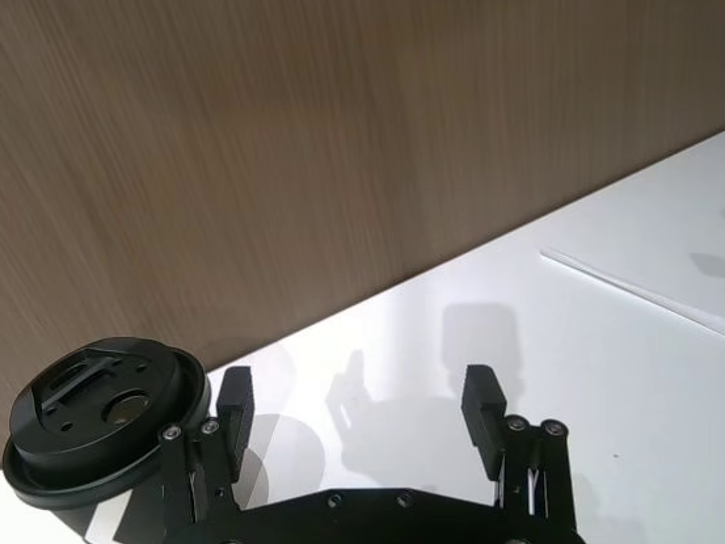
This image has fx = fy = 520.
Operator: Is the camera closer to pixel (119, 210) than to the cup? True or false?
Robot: False.
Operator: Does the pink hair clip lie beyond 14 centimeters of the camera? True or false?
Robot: Not found.
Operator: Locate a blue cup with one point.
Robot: Not in the image.
